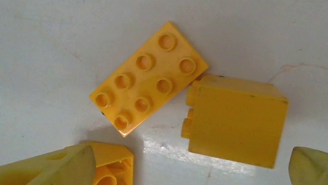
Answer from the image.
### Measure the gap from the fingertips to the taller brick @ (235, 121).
About 24mm.

